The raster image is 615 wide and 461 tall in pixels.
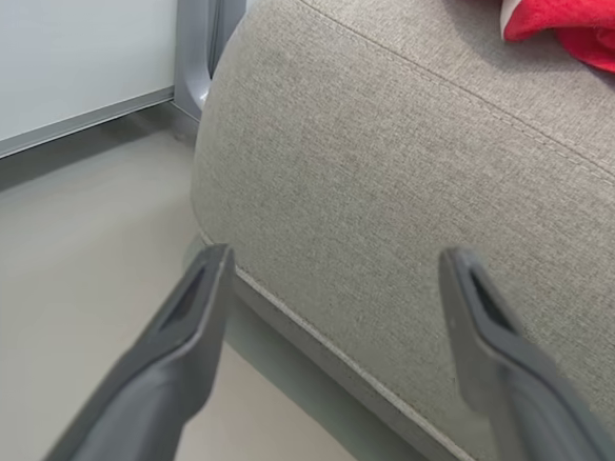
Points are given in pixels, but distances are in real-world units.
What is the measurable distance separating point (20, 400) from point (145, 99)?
0.385 m

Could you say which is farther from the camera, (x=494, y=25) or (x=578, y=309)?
(x=494, y=25)

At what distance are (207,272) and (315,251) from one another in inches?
10.35

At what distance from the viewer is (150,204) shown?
24.23 inches

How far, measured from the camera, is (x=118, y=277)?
0.531 meters

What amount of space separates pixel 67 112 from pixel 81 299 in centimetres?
21.4

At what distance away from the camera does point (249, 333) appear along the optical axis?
52.1 cm

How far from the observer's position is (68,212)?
57.7 centimetres

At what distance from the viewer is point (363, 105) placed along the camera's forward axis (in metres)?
0.303

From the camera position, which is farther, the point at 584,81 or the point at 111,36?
the point at 111,36

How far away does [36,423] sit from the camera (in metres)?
0.413

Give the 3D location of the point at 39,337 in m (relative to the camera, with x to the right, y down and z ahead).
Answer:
(-0.239, 0.095, 0.465)

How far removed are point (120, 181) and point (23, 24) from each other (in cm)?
20.6

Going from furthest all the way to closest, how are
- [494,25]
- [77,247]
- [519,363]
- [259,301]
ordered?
[77,247]
[259,301]
[494,25]
[519,363]

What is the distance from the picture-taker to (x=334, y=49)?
1.029 ft

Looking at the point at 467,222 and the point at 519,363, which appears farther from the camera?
the point at 467,222

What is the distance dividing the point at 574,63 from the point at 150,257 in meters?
0.439

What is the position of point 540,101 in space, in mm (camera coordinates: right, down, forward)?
(128, -71, 274)

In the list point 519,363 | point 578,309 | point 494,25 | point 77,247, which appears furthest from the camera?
point 77,247

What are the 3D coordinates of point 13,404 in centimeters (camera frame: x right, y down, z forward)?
(-23.7, 14.1, 41.8)

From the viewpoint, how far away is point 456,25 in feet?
0.999

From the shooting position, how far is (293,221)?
0.358 meters

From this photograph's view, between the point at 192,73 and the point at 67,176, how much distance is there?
0.662 feet
